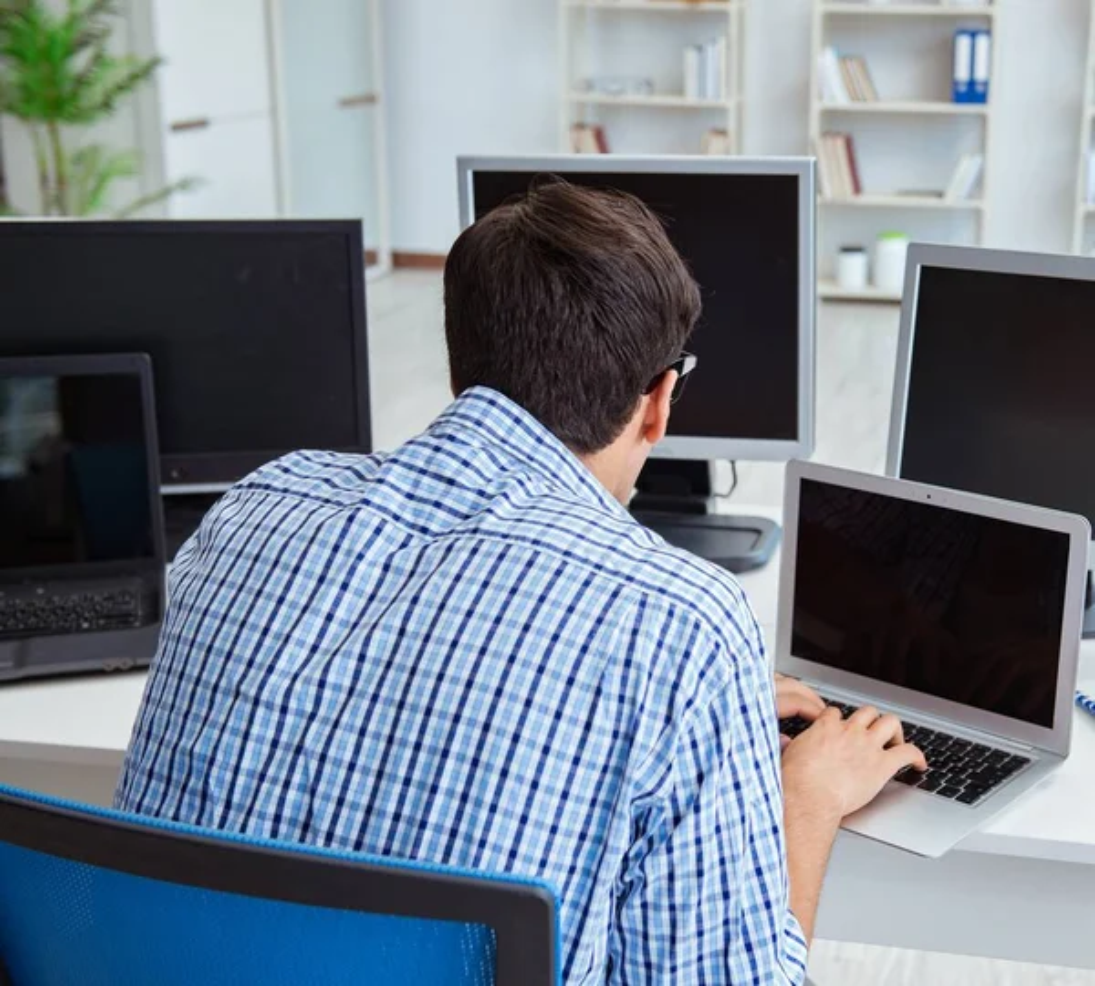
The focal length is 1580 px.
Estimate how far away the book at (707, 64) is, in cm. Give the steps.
Edges: (709, 40), (709, 100)
Actual size ≈ 26.8 cm
Size in the image = 100 − 40 = 60 px
Distance from the camera = focal length × actual size / size in the image = 1580 × 26.8 / 60 = 705.7 cm
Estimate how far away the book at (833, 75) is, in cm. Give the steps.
Edges: (823, 47), (839, 104)
Actual size ≈ 25.8 cm
Size in the image = √((839 − 823)² + (104 − 47)²) = 59 px
Distance from the camera = focal length × actual size / size in the image = 1580 × 25.8 / 59 = 690.9 cm
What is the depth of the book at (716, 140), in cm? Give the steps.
Edges: (701, 141), (732, 141)
Actual size ≈ 14.0 cm
Size in the image = 732 − 701 = 31 px
Distance from the camera = focal length × actual size / size in the image = 1580 × 14.0 / 31 = 713.5 cm
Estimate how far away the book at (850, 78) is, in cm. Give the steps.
Edges: (849, 56), (853, 101)
Actual size ≈ 20.0 cm
Size in the image = √((853 − 849)² + (101 − 56)²) = 45 px
Distance from the camera = focal length × actual size / size in the image = 1580 × 20.0 / 45 = 702.2 cm
